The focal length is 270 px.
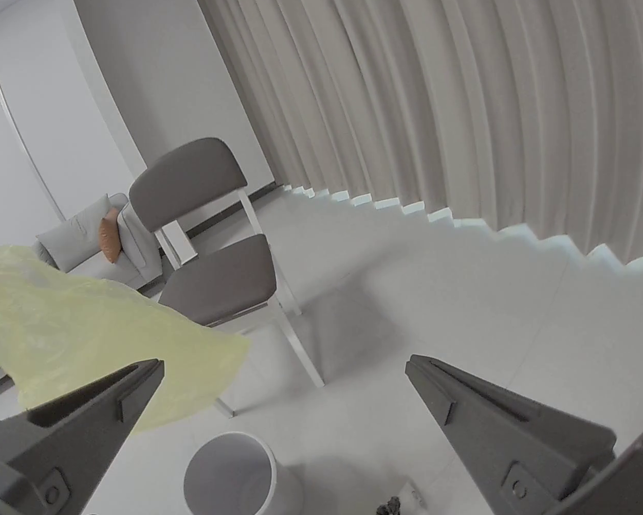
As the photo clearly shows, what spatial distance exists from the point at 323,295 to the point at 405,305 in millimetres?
369

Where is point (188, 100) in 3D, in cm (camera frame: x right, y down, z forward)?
(-121.4, -145.9, 202.1)

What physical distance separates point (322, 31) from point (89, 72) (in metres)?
1.48

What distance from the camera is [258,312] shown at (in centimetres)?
63.7

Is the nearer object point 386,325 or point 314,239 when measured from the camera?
point 386,325

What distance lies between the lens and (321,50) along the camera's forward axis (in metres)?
1.28

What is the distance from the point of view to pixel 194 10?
1.74 m

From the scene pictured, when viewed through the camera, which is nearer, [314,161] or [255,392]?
[255,392]

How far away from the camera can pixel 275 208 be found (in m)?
2.36

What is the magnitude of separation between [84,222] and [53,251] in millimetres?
365

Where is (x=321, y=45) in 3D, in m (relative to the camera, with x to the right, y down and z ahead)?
(0.036, -1.177, 1.225)

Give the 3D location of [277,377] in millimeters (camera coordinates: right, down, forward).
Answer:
(-147, 432, 911)

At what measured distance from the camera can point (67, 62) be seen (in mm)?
1223

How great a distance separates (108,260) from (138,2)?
2396mm

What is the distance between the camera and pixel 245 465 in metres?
0.60

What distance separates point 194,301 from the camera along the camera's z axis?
649 millimetres

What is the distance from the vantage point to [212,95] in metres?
2.13

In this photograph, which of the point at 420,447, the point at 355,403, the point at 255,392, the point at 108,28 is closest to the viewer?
the point at 420,447

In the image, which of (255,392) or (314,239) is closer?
(255,392)

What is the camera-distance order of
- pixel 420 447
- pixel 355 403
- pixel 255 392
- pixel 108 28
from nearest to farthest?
1. pixel 420 447
2. pixel 355 403
3. pixel 255 392
4. pixel 108 28

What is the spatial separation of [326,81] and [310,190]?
1011 millimetres

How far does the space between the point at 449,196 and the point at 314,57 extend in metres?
1.11

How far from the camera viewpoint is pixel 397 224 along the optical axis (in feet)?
4.90
